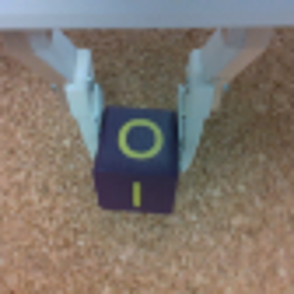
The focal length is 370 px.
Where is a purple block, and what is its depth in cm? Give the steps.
Position in the image: (138, 162)
Edges: (96, 159), (176, 159)
Span in pixels = 176 − 96 = 80 px
Real span ≈ 3.5 cm
Distance from the camera = focal length × real span ÷ span in pixels = 370 × 3.5 ÷ 80 = 16.2 cm
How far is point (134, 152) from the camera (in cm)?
16.2
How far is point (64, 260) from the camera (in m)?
0.185
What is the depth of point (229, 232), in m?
0.189
